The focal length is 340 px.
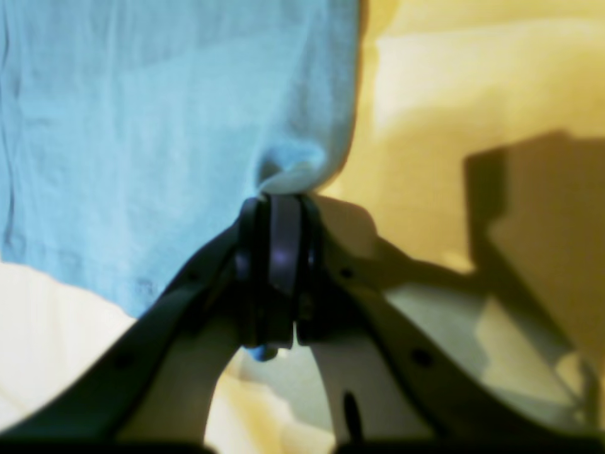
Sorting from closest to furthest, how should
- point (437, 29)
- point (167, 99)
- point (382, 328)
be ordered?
point (382, 328), point (437, 29), point (167, 99)

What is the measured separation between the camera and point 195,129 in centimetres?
14.2

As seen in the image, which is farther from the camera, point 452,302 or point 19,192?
point 19,192

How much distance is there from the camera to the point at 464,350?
11.4cm

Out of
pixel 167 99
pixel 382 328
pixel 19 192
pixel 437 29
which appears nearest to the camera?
pixel 382 328

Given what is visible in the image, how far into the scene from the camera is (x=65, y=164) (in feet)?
0.600

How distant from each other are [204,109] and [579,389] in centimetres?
15.6

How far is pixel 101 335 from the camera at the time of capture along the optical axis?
0.198 meters

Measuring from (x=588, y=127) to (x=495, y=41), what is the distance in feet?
0.103

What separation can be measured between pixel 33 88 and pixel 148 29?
0.099 metres

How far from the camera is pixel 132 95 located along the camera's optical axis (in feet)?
0.499

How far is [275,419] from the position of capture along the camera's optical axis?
155mm

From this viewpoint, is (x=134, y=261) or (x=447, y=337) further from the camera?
(x=134, y=261)

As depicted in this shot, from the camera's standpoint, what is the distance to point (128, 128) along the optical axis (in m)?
0.158

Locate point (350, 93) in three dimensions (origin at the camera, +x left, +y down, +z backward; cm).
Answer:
(-1.5, -4.3, -11.2)

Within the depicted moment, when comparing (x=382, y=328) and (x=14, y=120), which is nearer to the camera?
(x=382, y=328)

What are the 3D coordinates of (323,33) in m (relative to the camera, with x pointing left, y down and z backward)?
(-0.006, -0.062, -0.111)

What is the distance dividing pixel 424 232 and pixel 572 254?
0.037 metres

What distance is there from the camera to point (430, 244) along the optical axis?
11.2 centimetres

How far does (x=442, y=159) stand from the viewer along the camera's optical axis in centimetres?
10.5

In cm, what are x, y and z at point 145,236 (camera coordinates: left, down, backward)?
(8.0, 0.5, -16.8)

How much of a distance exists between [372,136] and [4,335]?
0.318 meters

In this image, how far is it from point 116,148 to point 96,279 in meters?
0.081
